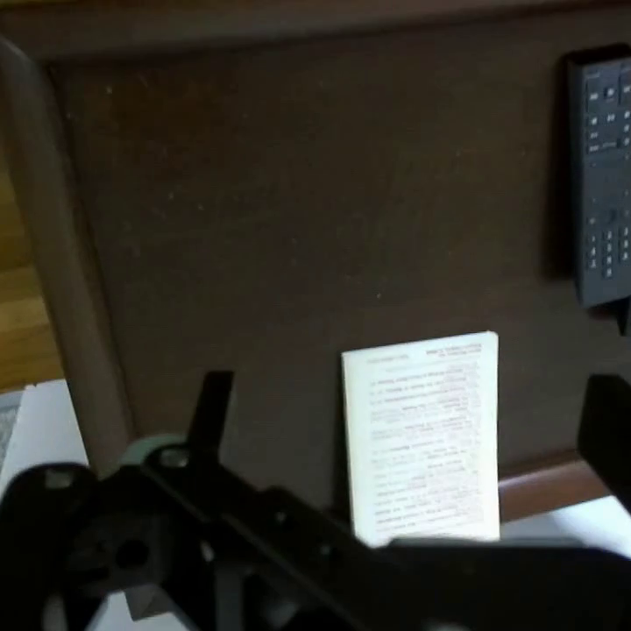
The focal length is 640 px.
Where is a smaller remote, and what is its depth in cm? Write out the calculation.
Position in the image: (601, 68)
Endpoints: (602, 49), (602, 303)
Span in the image = 303 - 49 = 254 px
Actual span ≈ 17.6 cm
Distance from the camera = focal length · actual span / span in the image = 640 · 17.6 / 254 = 44.3 cm
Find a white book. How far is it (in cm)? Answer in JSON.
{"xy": [418, 384], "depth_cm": 49.0}
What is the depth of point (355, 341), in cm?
47.5
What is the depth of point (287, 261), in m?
0.439
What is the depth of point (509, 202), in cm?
46.1
